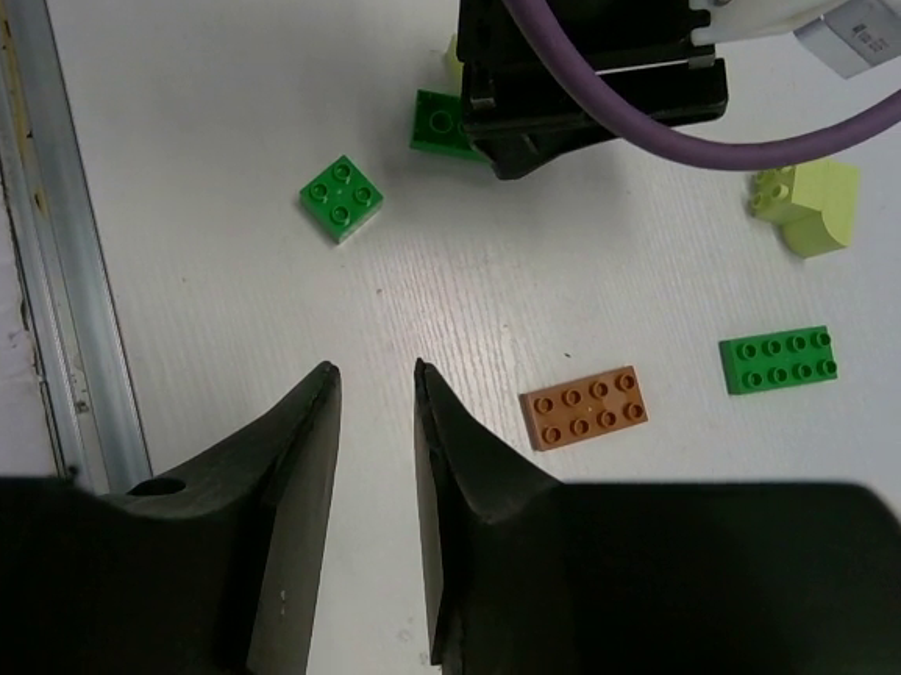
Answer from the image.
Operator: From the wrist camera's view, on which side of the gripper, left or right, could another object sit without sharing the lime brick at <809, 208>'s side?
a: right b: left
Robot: b: left
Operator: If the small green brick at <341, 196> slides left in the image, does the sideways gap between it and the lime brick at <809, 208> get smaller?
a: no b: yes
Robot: a: no
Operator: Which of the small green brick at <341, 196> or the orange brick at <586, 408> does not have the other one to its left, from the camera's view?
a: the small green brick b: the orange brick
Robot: a: the small green brick
